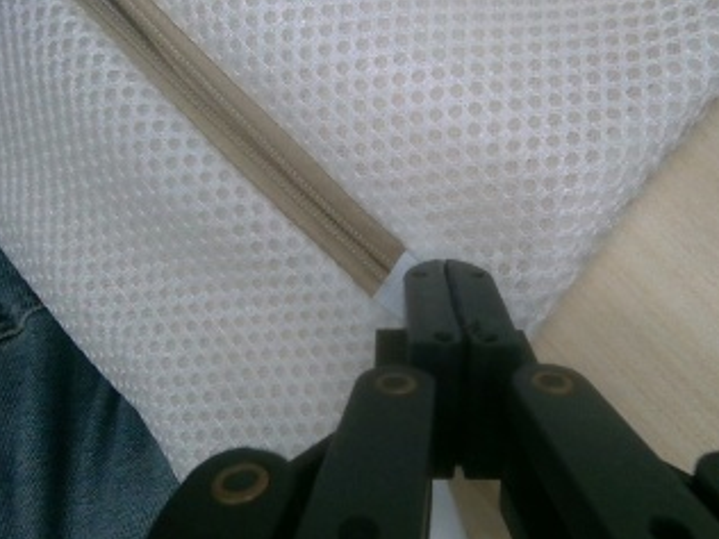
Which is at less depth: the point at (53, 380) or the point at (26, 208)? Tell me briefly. That's the point at (26, 208).
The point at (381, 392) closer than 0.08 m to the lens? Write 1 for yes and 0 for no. 1
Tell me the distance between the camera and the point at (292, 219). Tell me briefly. It's roughly 0.097 m from the lens.
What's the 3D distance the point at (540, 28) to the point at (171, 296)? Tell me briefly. ~0.100 m
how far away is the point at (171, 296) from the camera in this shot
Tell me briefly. It's about 0.102 m away.
